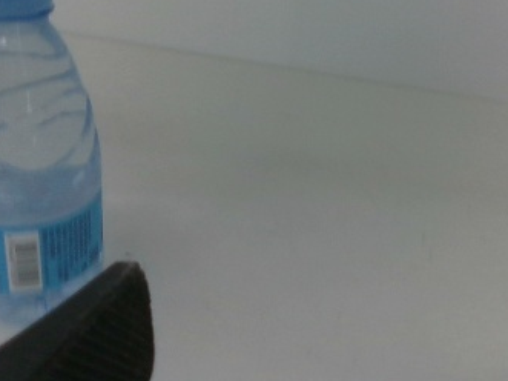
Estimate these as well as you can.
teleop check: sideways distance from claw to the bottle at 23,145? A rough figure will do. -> Best guess: 13 centimeters left.
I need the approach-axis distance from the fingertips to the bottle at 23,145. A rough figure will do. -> Looks like 17 centimeters.
